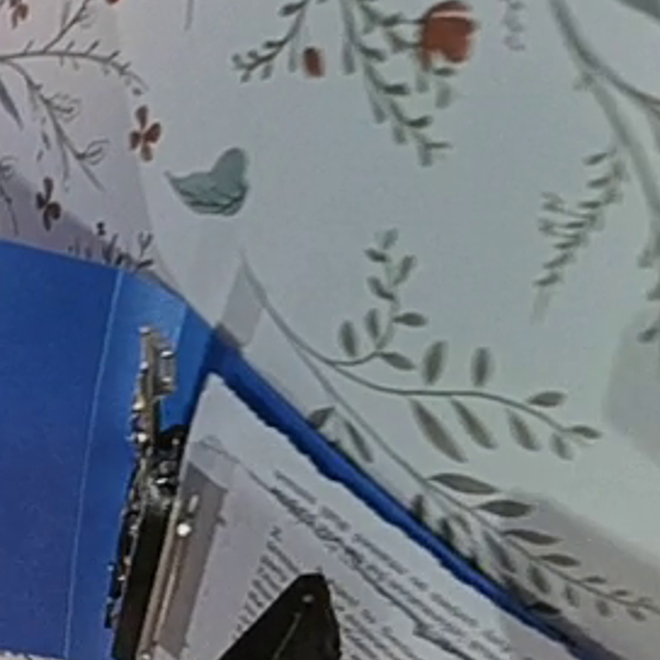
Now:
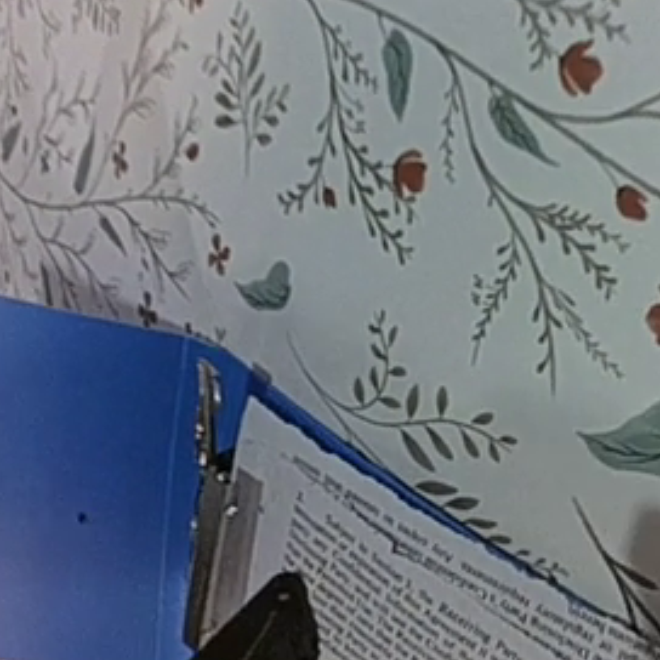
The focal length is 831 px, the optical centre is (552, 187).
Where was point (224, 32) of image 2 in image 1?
out of view
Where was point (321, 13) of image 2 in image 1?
out of view
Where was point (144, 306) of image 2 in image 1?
[44, 196]
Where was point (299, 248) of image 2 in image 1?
[263, 132]
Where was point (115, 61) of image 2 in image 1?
out of view
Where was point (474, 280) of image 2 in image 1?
[546, 199]
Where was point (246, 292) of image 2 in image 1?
[182, 187]
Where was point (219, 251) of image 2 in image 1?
[146, 128]
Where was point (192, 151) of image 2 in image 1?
out of view
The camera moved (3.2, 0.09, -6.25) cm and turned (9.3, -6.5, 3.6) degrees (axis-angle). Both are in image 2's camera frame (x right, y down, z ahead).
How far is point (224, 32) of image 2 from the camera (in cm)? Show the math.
In image 1: out of view, so can't triangulate
Depth by eye ≈ 25.4 cm
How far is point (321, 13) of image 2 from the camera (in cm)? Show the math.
In image 1: out of view, so can't triangulate
Depth by eye ≈ 22.6 cm
